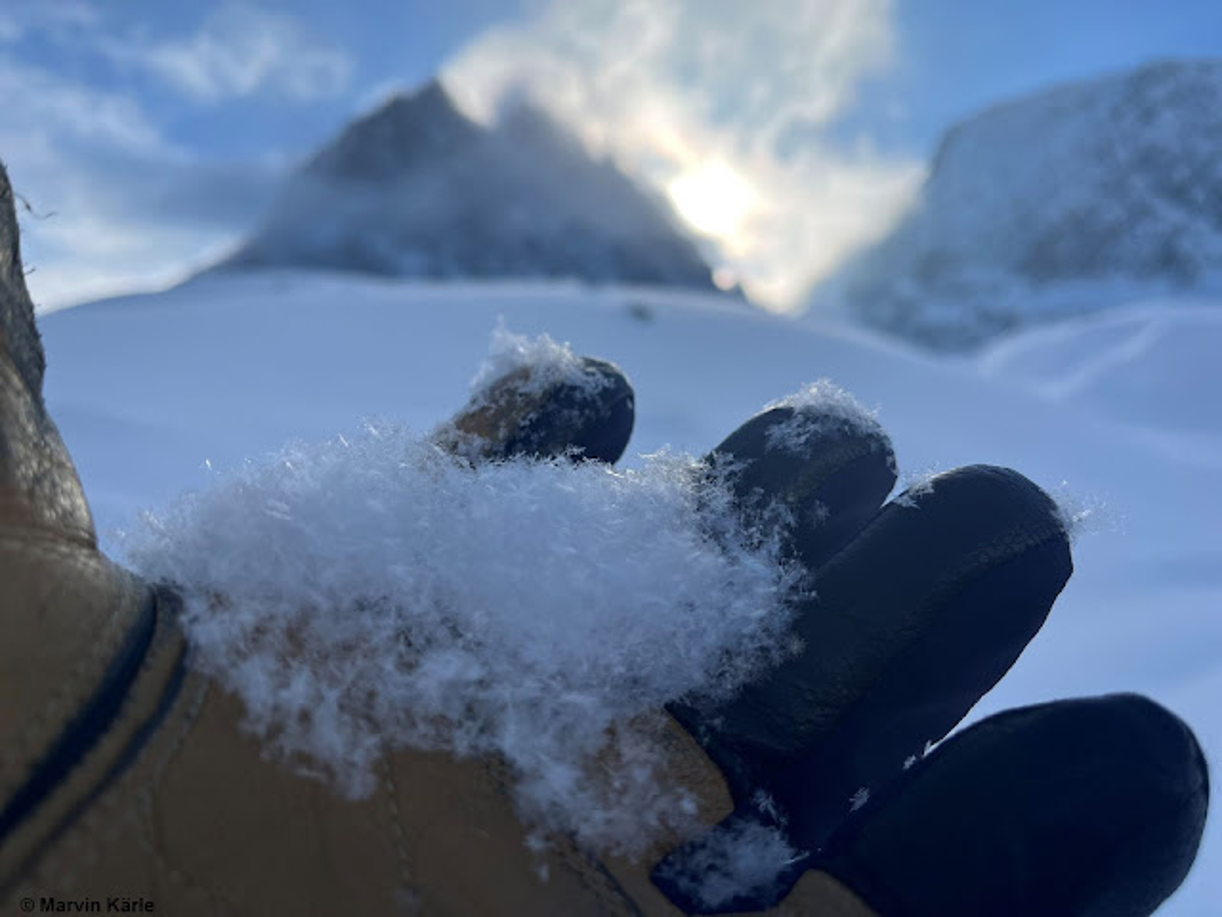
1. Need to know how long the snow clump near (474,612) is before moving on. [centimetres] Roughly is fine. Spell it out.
ten centimetres
